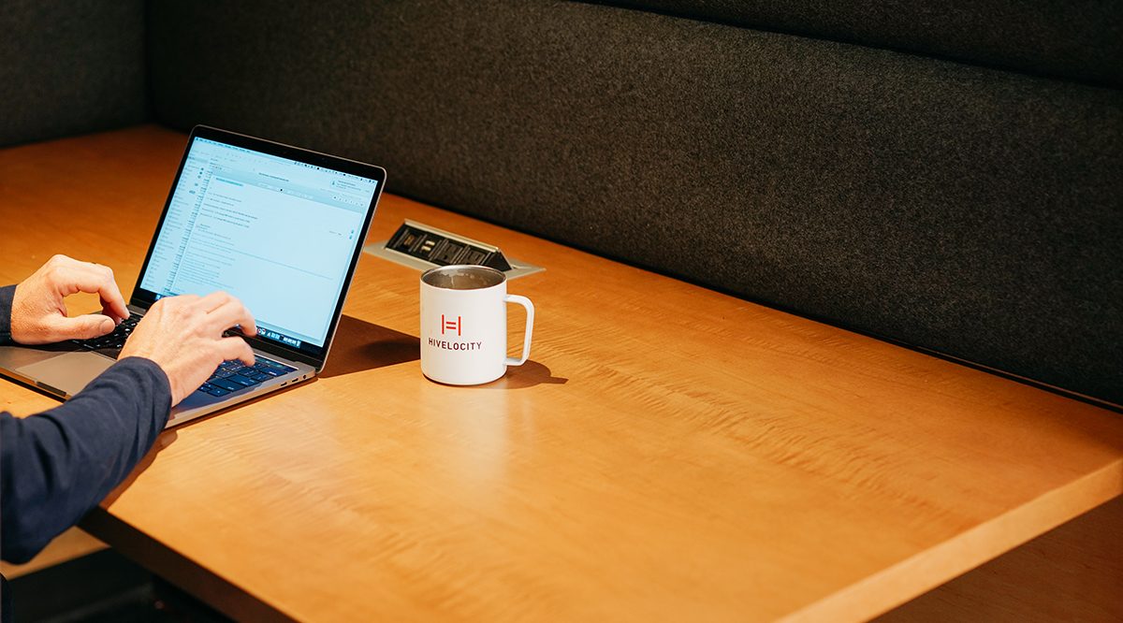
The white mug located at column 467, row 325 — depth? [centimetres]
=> It's about 148.2 cm away.
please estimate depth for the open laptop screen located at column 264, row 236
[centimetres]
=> Depth: 155.8 cm.
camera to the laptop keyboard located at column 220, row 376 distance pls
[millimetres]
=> 1496 mm.
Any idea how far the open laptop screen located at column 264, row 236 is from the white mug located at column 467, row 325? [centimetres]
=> It's about 23.7 cm.
